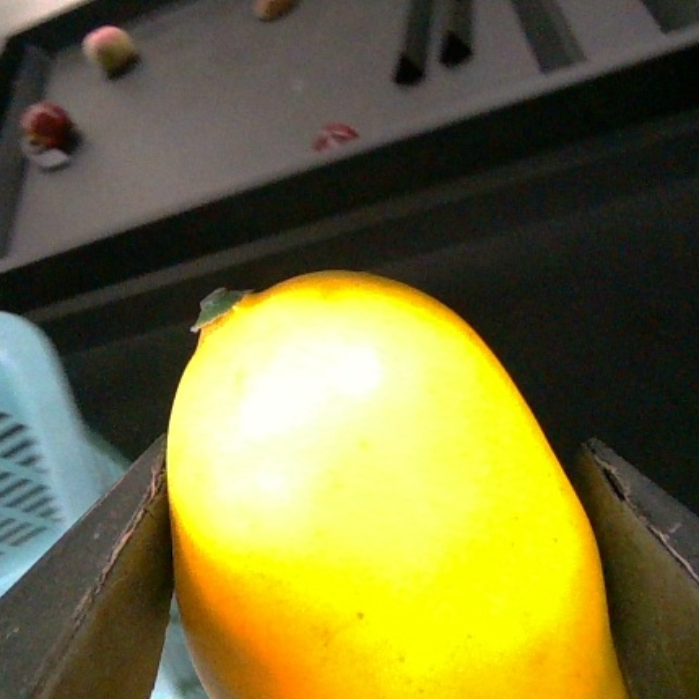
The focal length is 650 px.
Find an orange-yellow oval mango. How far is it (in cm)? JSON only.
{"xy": [363, 506], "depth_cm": 7.4}
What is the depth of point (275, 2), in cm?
110.8
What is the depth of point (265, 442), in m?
0.077
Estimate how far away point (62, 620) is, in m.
0.063
